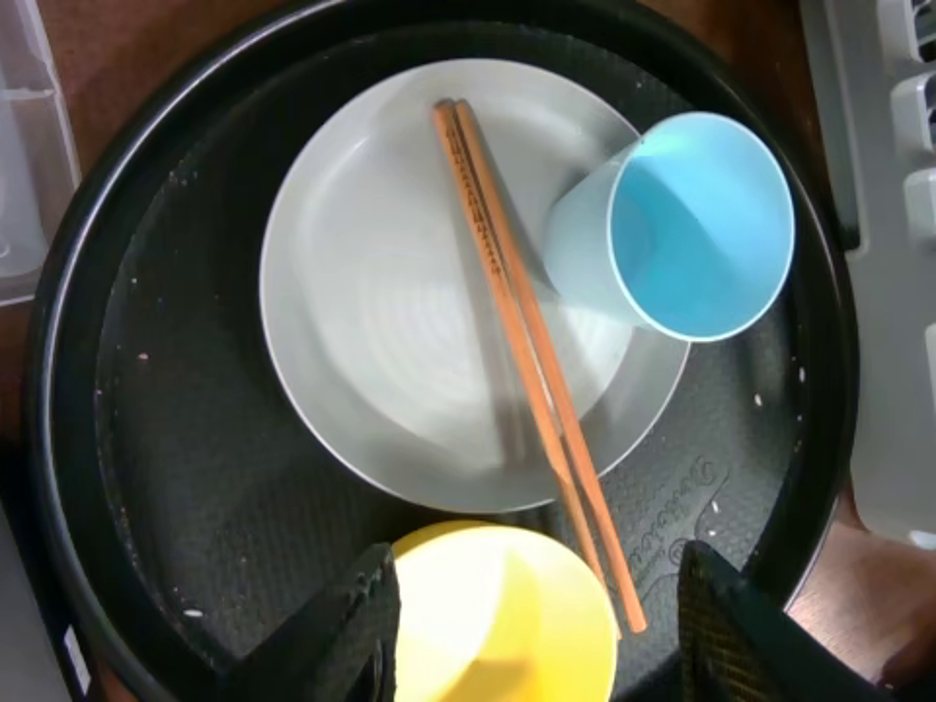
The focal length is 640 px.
Suppose the blue cup at pixel <669, 231> gets bumped leftward in the photo. Does that move it toward the centre?
yes
If a spotlight crossed the photo starting at the left edge, would it light the shallow black tray at pixel <211, 515> before or after lighting the centre?
before
From the camera's view, to sweep the blue cup at pixel <669, 231> away from the gripper, do you sweep to the left?
no
